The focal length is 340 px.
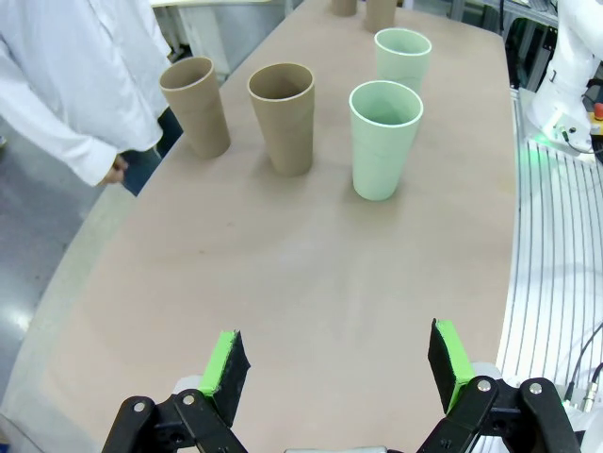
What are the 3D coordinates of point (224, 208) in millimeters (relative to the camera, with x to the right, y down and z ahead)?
(-119, -38, 515)

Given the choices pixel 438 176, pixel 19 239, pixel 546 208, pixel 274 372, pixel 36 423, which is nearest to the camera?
pixel 274 372

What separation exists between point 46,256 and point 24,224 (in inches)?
17.07

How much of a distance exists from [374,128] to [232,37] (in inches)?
88.67

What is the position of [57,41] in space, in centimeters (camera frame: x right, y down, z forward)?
(-44.0, -34.3, 42.9)

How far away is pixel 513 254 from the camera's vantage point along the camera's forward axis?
579 millimetres

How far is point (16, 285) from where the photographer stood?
1.507 meters

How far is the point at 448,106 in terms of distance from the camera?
59.6 centimetres

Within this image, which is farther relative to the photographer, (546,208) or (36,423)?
(36,423)

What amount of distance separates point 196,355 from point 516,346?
1.712 ft

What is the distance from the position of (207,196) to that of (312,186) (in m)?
0.167

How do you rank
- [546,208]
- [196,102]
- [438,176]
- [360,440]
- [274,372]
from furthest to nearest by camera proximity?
[546,208] > [438,176] > [196,102] > [274,372] > [360,440]

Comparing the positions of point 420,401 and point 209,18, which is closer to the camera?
point 420,401

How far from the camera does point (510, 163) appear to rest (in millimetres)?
520

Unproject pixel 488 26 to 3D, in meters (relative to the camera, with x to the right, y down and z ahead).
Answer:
(1.313, -1.449, 1.838)

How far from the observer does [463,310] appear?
407 mm

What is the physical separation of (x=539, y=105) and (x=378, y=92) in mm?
625

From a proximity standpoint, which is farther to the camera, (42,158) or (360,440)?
(42,158)

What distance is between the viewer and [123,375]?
395mm

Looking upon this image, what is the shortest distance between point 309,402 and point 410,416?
0.122 metres

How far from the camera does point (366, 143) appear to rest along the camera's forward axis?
1.299 ft

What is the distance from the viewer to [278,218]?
49.8 cm

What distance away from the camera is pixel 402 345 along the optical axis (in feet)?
1.294
